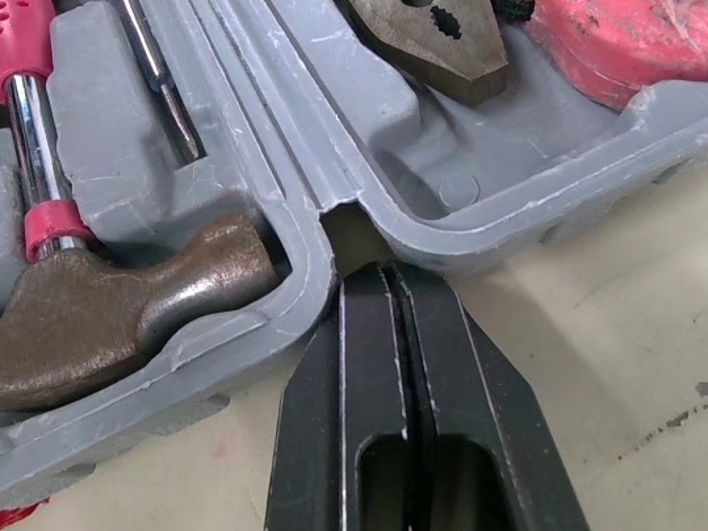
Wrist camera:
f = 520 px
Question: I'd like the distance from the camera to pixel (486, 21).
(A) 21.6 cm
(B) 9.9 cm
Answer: (B)

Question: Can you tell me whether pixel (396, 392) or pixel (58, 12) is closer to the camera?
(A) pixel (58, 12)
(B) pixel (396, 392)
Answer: (B)

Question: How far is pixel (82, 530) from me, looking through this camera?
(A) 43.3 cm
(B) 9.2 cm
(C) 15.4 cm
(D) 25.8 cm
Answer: (B)

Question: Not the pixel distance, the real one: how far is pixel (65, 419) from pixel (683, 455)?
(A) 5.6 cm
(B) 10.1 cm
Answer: (B)

